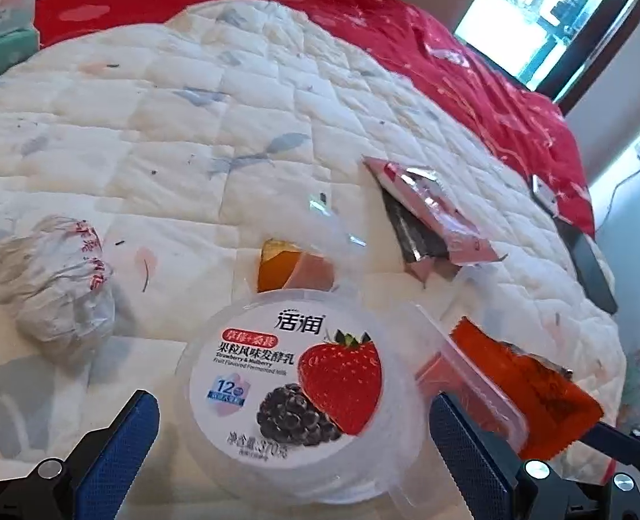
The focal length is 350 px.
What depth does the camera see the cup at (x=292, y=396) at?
11.8 cm

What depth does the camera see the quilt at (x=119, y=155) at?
21.3 cm

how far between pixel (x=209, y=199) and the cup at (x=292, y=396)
14.7 cm

